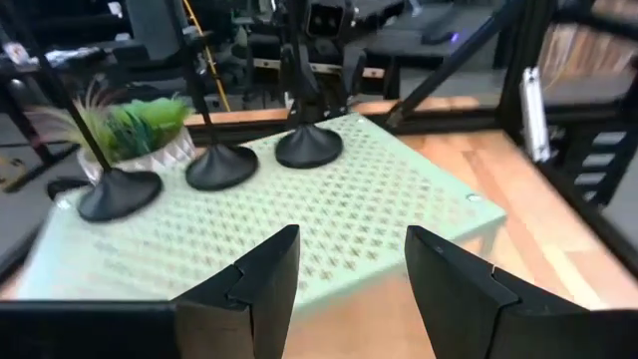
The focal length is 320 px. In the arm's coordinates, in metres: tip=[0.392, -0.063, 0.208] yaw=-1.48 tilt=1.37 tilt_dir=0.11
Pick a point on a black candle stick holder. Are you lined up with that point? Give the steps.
Black candle stick holder: at (125, 189)
Where the gripper would land if it went straight down: below the image
Offset right in the image: about -0.179 m
Offset up in the image: about 0.140 m
Image right, in the arm's axes = (cos(yaw), sin(yaw)) = (cos(-1.48), sin(-1.48)) = (0.091, -0.996)
Image up, in the arm's axes = (-sin(yaw), cos(yaw)) = (0.996, 0.091)
Move = offset right * image right + offset up * image up = -0.179 * (0.091, -0.996) + 0.140 * (0.996, 0.091) = (0.123, 0.191) m
New position = tip + move = (0.392, -0.063) + (0.123, 0.191) = (0.515, 0.128) m
Distance to move = sqrt(0.123^2 + 0.191^2) = 0.227 m
Lined up (within 0.02 m)? 0.227 >= 0.02, so no
